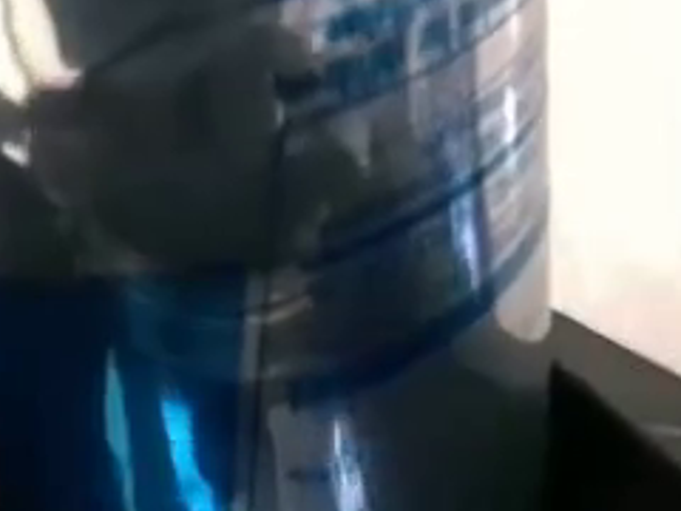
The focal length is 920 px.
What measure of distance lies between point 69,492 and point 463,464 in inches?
1.19

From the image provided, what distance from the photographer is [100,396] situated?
0.063 metres

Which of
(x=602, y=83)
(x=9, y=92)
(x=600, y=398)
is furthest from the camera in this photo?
(x=602, y=83)

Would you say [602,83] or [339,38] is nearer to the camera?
[339,38]

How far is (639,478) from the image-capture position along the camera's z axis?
3.04 inches

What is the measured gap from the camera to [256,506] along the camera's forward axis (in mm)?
69

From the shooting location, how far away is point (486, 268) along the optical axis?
0.071 meters

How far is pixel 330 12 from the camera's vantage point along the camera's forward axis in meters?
0.057

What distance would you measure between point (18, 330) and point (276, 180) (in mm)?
20

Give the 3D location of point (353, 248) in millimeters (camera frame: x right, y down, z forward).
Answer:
(1, -1, 64)

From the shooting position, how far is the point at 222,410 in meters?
0.065

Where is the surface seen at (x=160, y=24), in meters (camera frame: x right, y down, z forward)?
(-0.011, -0.014, 0.054)

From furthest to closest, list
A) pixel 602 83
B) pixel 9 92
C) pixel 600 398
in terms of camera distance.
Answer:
pixel 602 83 → pixel 600 398 → pixel 9 92

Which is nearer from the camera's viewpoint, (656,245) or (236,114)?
(236,114)

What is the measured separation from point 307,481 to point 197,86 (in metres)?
0.031

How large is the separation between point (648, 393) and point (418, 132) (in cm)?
3.4

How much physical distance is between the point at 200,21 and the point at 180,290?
1.8 cm

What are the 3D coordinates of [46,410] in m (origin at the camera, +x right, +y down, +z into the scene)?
(-0.021, 0.011, 0.063)

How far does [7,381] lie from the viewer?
63 mm

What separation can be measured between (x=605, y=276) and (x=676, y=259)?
0.68 inches

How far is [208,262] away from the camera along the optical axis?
0.060m

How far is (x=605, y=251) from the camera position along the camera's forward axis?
0.804ft
